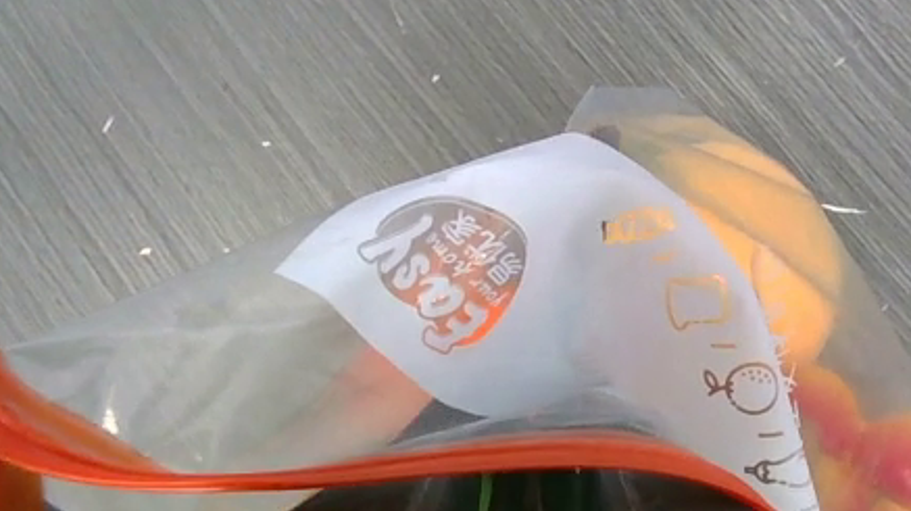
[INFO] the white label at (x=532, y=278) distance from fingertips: 4 cm.
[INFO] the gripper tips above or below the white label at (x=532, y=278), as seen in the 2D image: Below.
